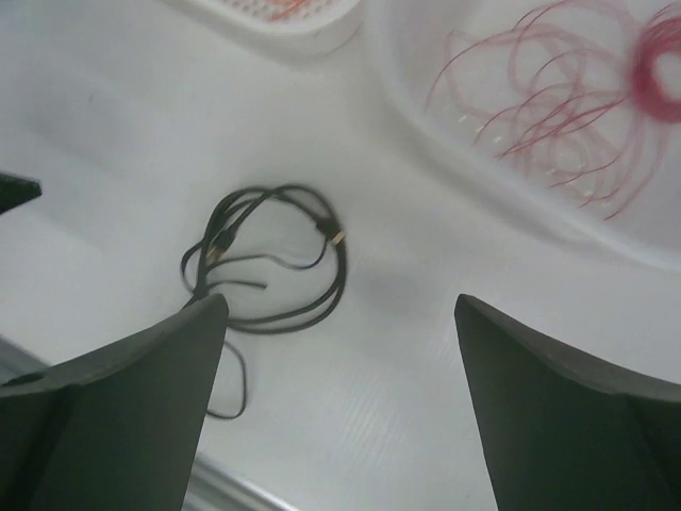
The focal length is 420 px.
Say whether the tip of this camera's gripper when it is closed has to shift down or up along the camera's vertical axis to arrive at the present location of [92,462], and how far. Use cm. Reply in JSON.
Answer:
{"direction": "down", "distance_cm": 1.8}

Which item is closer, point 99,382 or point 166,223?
point 99,382

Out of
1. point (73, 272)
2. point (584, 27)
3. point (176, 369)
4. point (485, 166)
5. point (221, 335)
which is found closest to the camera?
point (176, 369)

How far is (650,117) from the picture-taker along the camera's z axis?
13.59 inches

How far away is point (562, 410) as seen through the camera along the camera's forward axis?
0.257 feet

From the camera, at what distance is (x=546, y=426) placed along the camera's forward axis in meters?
0.084

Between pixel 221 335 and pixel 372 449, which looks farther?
pixel 372 449

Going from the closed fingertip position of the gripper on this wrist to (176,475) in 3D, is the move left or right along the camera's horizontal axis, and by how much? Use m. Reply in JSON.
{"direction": "left", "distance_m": 0.042}

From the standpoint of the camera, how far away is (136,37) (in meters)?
0.428

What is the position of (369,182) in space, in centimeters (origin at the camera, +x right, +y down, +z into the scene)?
(2.6, -7.2, 38.5)

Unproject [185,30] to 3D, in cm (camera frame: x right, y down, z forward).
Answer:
(-15.9, -23.5, 41.9)

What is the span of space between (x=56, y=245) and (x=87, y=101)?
15.5 cm

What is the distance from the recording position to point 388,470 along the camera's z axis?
37.4 centimetres

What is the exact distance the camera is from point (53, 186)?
438 millimetres

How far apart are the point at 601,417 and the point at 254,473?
39.3cm

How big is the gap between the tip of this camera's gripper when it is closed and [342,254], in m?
0.234

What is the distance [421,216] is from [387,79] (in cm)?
15.8

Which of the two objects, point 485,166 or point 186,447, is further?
point 485,166

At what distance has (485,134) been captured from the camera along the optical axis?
1.205ft

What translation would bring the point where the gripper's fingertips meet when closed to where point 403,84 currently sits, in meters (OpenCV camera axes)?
(0.037, -0.119, 0.089)

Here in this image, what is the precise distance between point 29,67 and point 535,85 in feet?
1.708

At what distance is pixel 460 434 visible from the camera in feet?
1.197

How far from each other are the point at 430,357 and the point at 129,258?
1.026 ft

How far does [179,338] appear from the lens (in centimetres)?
10.8

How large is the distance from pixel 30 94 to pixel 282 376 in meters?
0.408

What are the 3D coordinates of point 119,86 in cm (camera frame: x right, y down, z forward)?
(-23.2, -18.2, 42.9)

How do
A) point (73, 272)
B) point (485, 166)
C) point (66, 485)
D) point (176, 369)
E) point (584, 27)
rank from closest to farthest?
1. point (66, 485)
2. point (176, 369)
3. point (485, 166)
4. point (584, 27)
5. point (73, 272)
